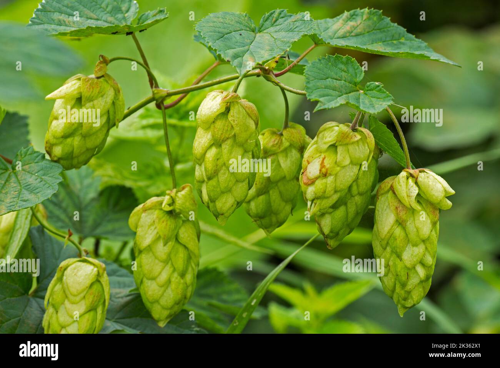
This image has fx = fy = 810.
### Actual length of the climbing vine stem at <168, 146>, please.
25 millimeters

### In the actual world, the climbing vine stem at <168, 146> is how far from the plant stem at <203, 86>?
21 millimeters

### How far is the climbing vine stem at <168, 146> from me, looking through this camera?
236 millimeters

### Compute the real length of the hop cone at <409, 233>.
39 millimeters

